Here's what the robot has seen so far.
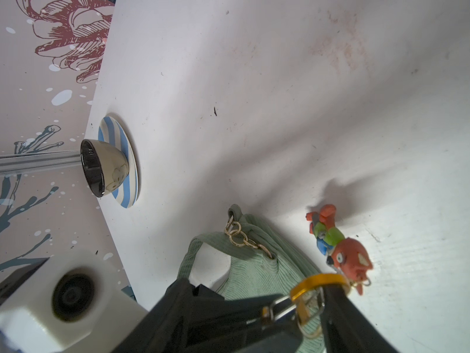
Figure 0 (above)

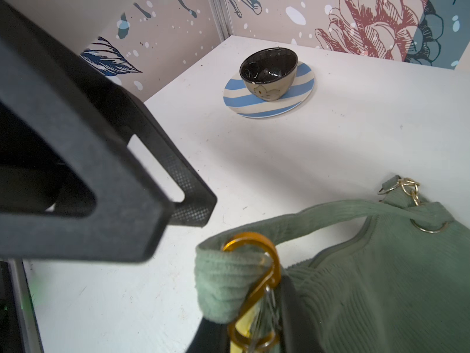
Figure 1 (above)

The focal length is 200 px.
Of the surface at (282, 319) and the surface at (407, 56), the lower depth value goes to the surface at (282, 319).
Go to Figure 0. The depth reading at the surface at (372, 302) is 6.9in.
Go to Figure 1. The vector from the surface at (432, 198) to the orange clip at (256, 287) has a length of 11.2in.
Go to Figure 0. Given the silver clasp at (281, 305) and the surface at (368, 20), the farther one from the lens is the surface at (368, 20).
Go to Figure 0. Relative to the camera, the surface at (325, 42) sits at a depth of 6.2in.
